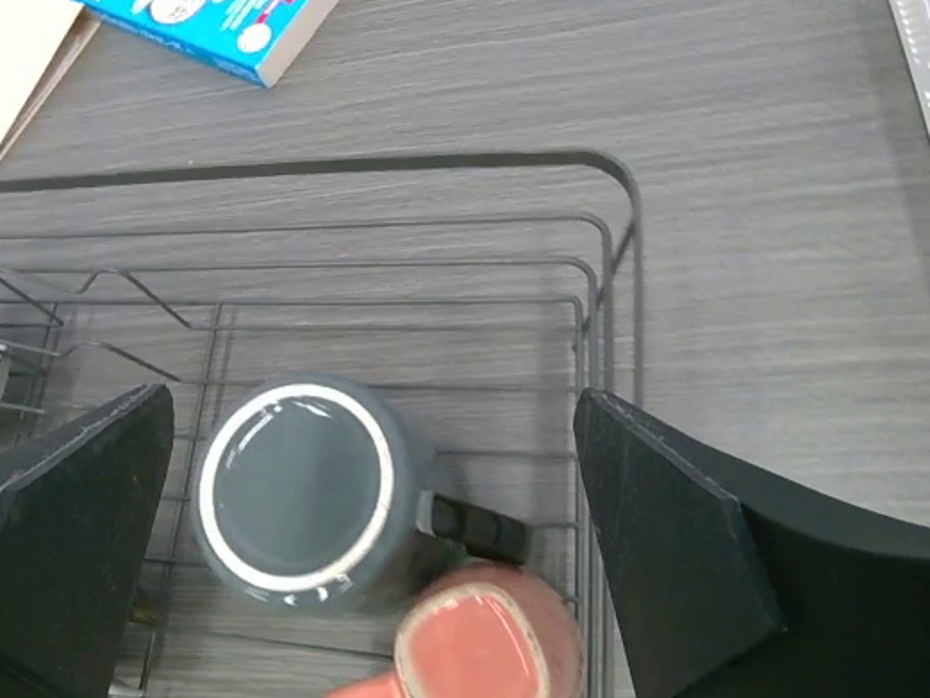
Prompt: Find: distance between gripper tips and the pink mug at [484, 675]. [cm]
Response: 10.5

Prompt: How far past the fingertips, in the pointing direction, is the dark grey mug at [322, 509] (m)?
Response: 0.021

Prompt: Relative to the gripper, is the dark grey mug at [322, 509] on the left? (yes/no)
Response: yes

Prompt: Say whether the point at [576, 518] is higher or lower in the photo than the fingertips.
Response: lower

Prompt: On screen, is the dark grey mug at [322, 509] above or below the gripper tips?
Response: below

